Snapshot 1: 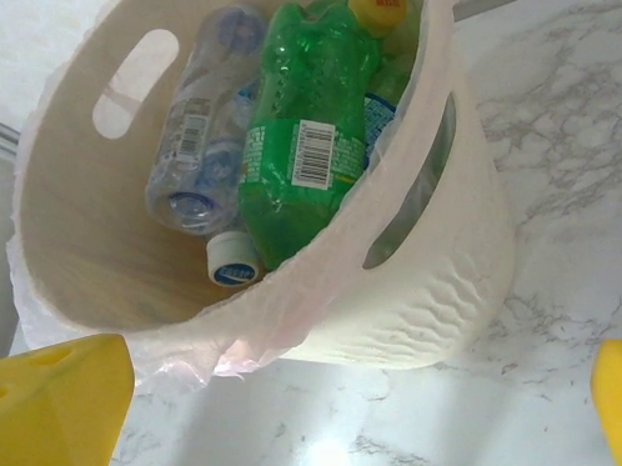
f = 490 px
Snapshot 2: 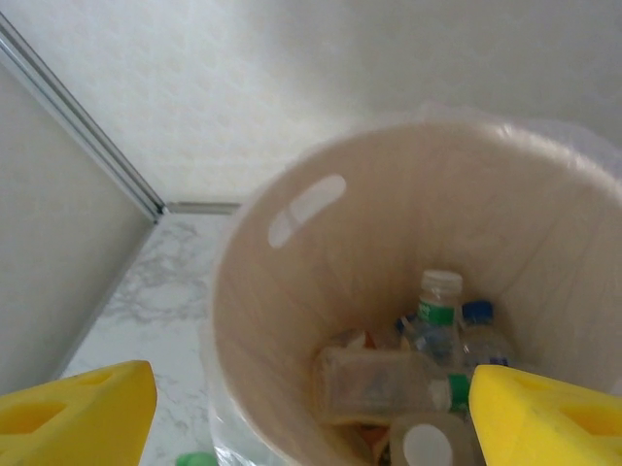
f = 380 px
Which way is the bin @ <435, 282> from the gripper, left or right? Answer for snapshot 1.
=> right
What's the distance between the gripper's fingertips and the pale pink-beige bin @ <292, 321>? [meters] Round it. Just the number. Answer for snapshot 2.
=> 0.27
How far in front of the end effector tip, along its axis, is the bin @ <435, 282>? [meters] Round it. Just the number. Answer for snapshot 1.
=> 0.16
